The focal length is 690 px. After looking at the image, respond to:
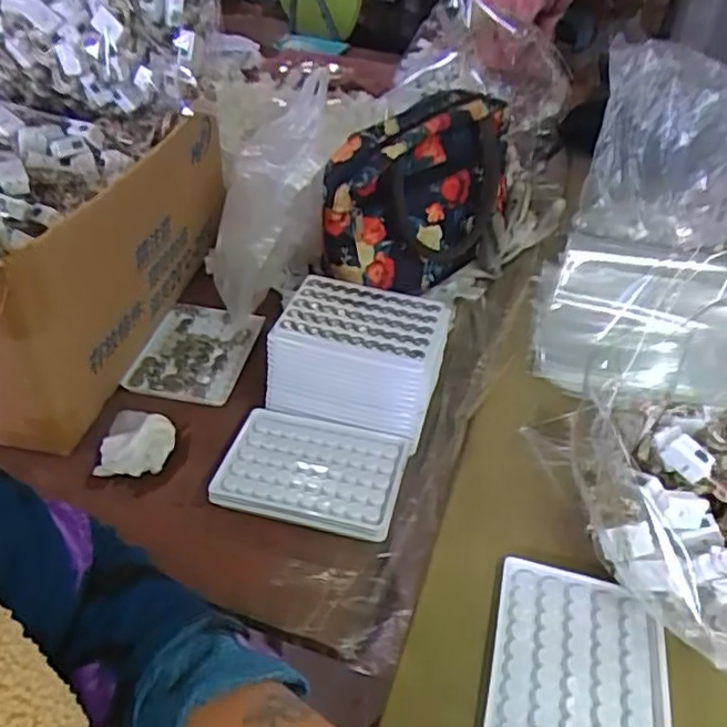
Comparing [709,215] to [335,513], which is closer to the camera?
[335,513]

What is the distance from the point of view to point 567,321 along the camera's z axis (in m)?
0.61

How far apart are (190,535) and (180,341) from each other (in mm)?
206

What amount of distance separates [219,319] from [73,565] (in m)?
0.35

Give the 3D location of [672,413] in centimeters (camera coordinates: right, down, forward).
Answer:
(19.8, 3.2, 44.6)

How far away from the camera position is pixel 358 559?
0.48 meters

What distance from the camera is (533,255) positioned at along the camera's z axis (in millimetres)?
723

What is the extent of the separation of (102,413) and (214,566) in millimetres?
182

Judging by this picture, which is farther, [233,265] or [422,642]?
[233,265]

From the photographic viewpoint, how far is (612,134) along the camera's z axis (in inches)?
28.47

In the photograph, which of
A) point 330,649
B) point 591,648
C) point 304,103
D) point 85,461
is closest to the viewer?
point 591,648

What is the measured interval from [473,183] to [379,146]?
0.13m

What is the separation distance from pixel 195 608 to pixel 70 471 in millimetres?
215

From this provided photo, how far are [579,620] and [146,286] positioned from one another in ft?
1.39

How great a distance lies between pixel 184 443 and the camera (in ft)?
1.80

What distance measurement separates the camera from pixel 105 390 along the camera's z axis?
561 mm

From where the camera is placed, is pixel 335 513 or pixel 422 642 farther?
pixel 335 513

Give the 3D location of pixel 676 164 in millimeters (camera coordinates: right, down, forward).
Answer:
(339, -216, 753)

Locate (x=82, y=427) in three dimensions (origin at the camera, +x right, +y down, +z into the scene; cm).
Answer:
(-21.8, 5.0, 54.0)

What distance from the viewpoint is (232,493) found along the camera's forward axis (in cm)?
49.2

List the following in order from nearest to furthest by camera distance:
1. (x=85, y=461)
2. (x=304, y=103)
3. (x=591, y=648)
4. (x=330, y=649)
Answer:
(x=591, y=648) → (x=330, y=649) → (x=85, y=461) → (x=304, y=103)

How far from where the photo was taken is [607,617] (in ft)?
1.34

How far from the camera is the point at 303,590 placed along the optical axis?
46.0 centimetres
